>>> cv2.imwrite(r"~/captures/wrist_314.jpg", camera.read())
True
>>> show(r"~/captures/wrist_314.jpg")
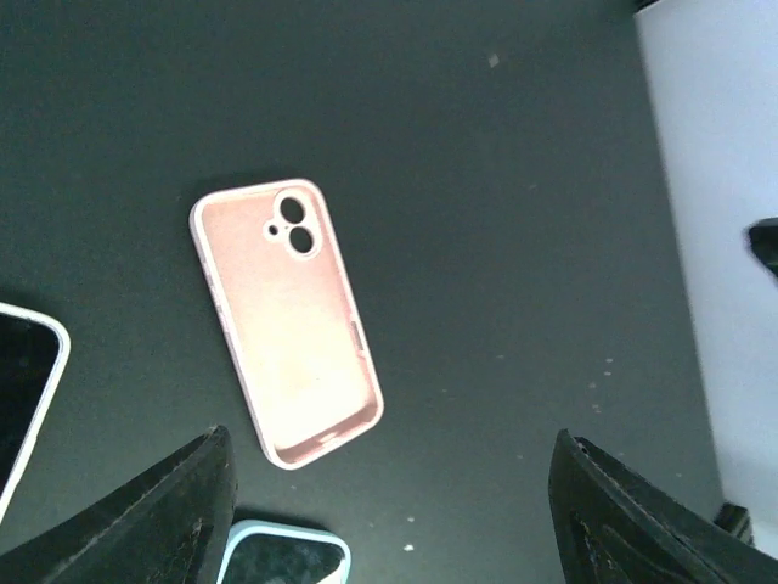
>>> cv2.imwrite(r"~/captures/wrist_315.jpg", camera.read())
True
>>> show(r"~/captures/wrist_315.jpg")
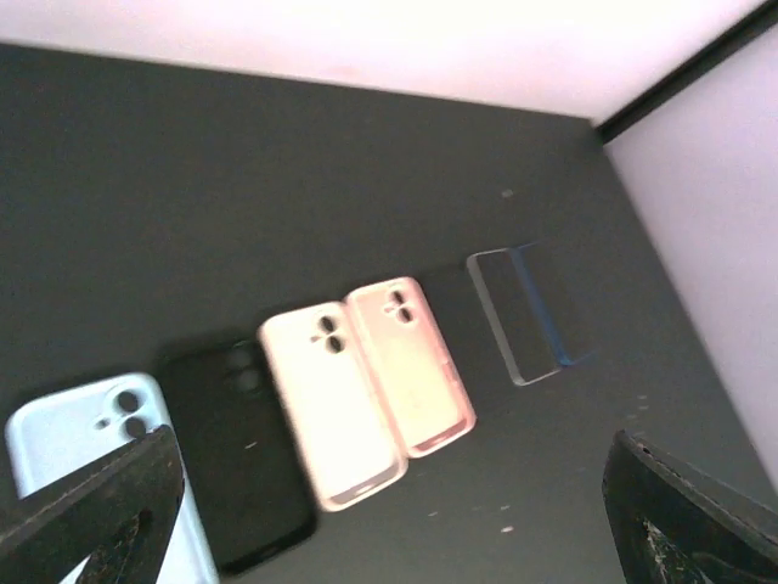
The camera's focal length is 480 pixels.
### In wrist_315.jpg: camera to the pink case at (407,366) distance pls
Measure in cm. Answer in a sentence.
Relative to the camera, the pink case at (407,366) sits at a depth of 42.1cm.

